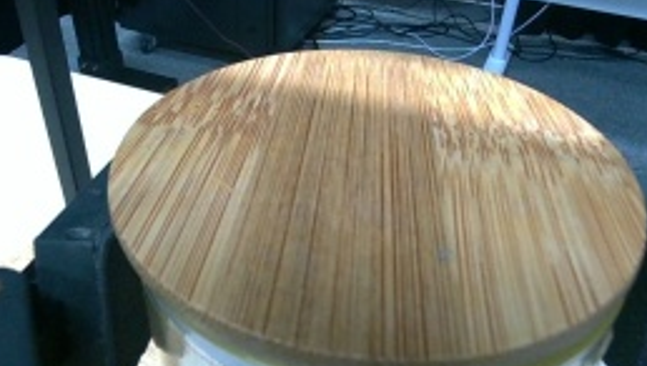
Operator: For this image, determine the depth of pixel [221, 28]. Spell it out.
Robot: One thousand six hundred sixteen millimetres.
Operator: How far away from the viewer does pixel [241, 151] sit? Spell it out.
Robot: Sixty-three millimetres.
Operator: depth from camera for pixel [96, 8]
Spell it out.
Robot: One thousand four hundred one millimetres.
